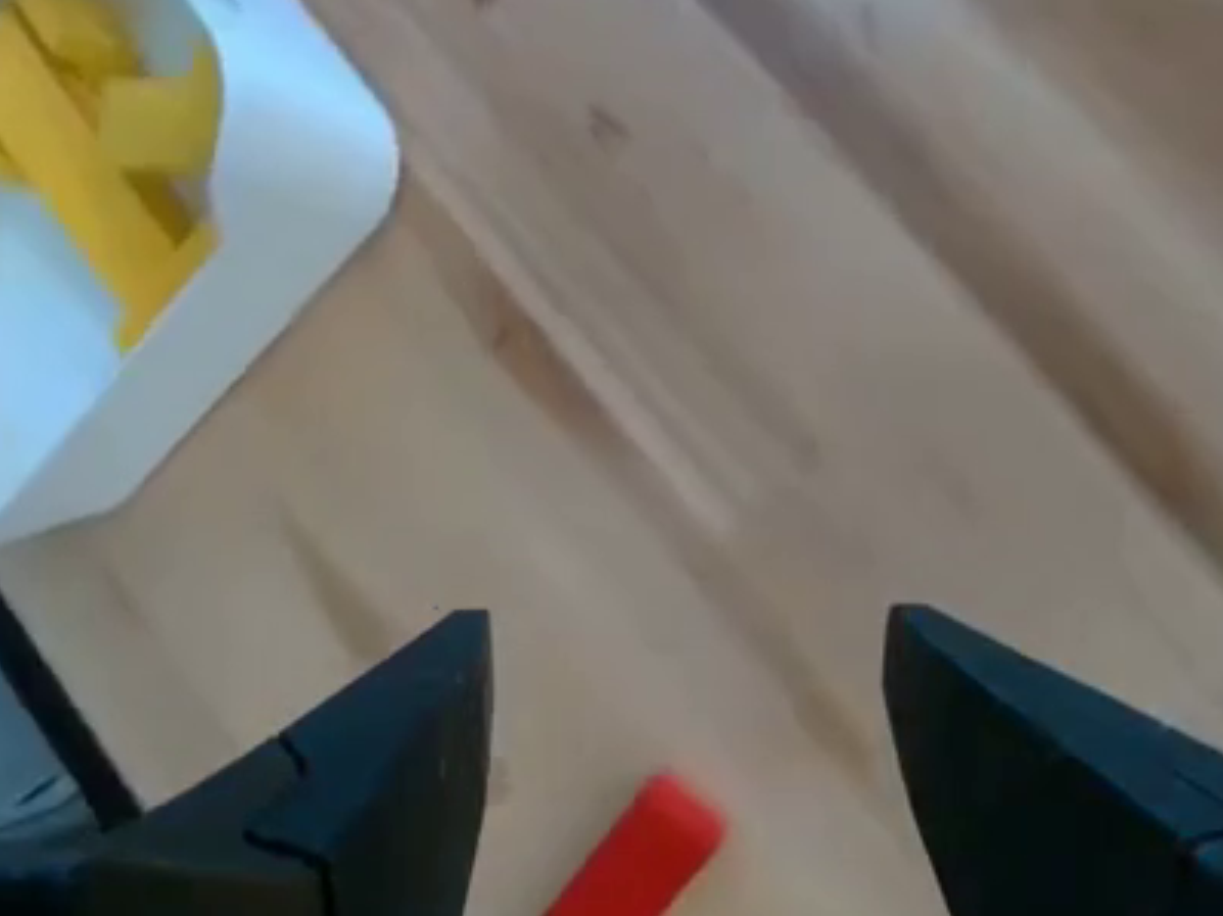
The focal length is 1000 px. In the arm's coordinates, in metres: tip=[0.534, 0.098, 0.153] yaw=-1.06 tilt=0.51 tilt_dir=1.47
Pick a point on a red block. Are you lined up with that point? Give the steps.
Red block: at (657, 847)
Where the gripper would land: (903, 509)
Error right in the picture ~ -0.060 m
Error up in the picture ~ -0.093 m
Picture right, in the arm's axes = (cos(yaw), sin(yaw)) = (cos(-1.06), sin(-1.06)) = (0.489, -0.872)
Picture up, in the arm's axes = (-sin(yaw), cos(yaw)) = (0.872, 0.489)
Move = error right * picture right + error up * picture up = -0.060 * (0.489, -0.872) + (-0.093) * (0.872, 0.489) = (-0.110, 0.007) m
Goal = tip + move = (0.534, 0.098) + (-0.110, 0.007) = (0.424, 0.105) m
Distance to move = sqrt((-0.110)**2 + 0.007**2) = 0.110 m
Lined up (within 0.02 m)? 0.110 >= 0.02, so no
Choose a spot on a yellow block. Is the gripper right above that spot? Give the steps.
Yellow block: at (72, 16)
Where the gripper would land: (903, 509)
Error right in the picture ~ -0.236 m
Error up in the picture ~ 0.141 m
Picture right, in the arm's axes = (cos(yaw), sin(yaw)) = (cos(-1.06), sin(-1.06)) = (0.489, -0.872)
Picture up, in the arm's axes = (-sin(yaw), cos(yaw)) = (0.872, 0.489)
Move = error right * picture right + error up * picture up = -0.236 * (0.489, -0.872) + 0.141 * (0.872, 0.489) = (0.008, 0.275) m
Goal = tip + move = (0.534, 0.098) + (0.008, 0.275) = (0.542, 0.373) m
Distance to move = sqrt(0.008**2 + 0.275**2) = 0.275 m
Lined up (within 0.02 m)? 0.275 >= 0.02, so no
